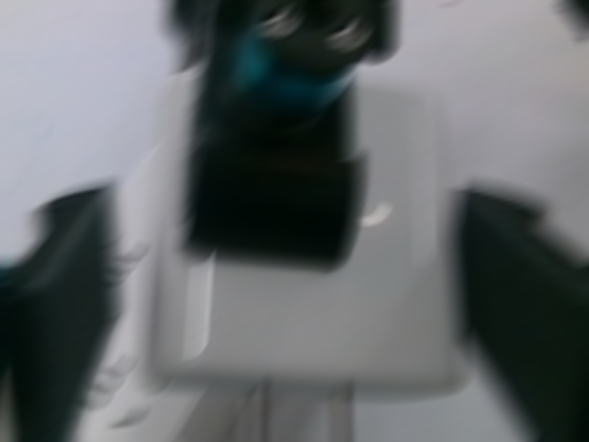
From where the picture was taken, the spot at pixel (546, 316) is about 8 centimeters away.
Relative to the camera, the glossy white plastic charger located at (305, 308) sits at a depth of 9 centimeters.
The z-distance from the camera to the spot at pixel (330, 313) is 9 centimeters.
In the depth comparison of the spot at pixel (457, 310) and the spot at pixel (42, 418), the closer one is the spot at pixel (42, 418).
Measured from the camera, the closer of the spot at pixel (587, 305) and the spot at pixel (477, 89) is the spot at pixel (587, 305).
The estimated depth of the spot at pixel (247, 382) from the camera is 9 centimeters.
